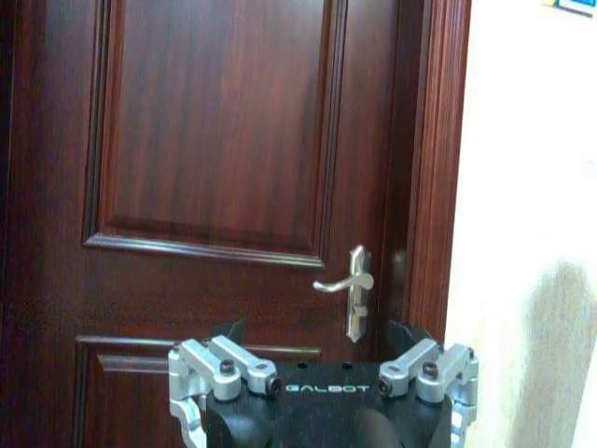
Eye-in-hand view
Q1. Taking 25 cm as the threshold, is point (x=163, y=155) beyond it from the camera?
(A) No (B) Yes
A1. (B) Yes

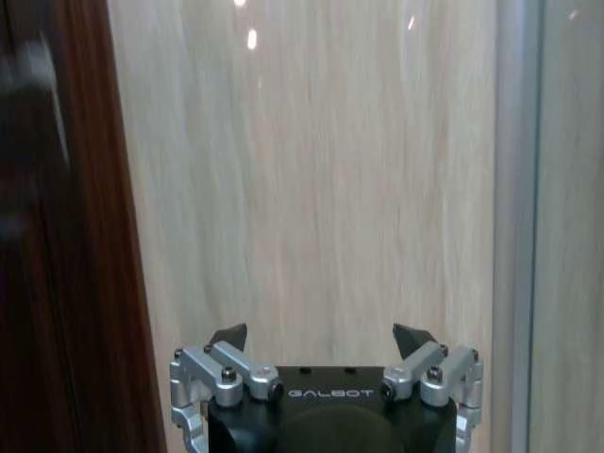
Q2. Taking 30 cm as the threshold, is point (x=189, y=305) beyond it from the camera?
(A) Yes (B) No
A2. (A) Yes

